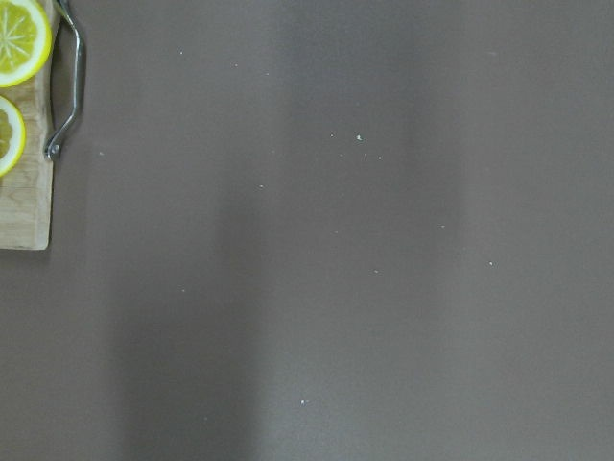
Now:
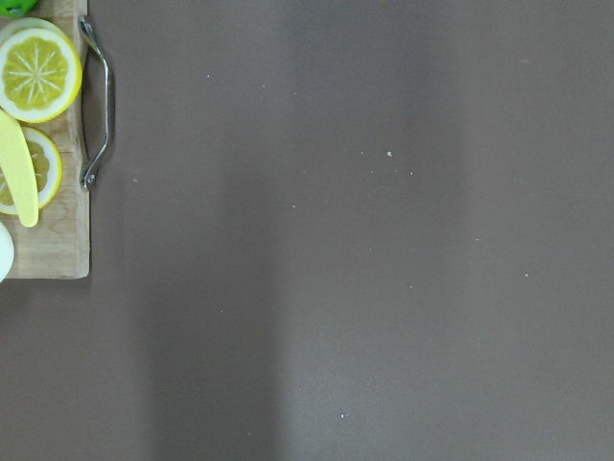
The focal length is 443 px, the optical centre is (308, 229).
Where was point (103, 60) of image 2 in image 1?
[75, 31]
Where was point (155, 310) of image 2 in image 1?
[115, 287]
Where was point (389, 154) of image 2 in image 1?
[358, 137]
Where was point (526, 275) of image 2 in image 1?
[490, 263]
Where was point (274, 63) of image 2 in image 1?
[248, 43]
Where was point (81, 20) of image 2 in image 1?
out of view
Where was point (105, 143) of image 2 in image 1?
[71, 114]
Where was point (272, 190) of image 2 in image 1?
[241, 169]
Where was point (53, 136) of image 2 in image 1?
[18, 104]
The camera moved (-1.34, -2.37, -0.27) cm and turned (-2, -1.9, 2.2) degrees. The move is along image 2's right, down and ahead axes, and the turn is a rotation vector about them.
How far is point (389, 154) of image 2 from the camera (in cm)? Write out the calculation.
In image 1: (358, 137)
Lens distortion: small
With the camera's turn undone = (358, 137) rotated by (2, 1.9, -2.2) degrees = (369, 118)
Parallax in y = 118 − 154 = -36 px
Pixels from centre = 118 − 229 = -111 px
Depth = (focal length × move down − pixels from centre × move ahead) ÷ parallax = (443 × (-2.37) − (-111) × (-0.27)) ÷ (-36) = (-1049.91 − 29.97) ÷ (-36) = -1079.88 ÷ (-36) = 30.0 cm
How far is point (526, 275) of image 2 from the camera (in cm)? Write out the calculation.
In image 1: (490, 263)
Lens distortion: small
With the camera's turn undone = (490, 263) rotated by (2, 1.9, -2.2) degrees = (508, 240)
Parallax in y = 240 − 275 = -35 px
Pixels from centre = 240 − 229 = 11 px
Depth = (focal length × move down − pixels from centre × move ahead) ÷ parallax = (443 × (-2.37) − 11 × (-0.27)) ÷ (-35) = (-1049.91 − (-2.97)) ÷ (-35) = -1046.94 ÷ (-35) = 29.9 cm
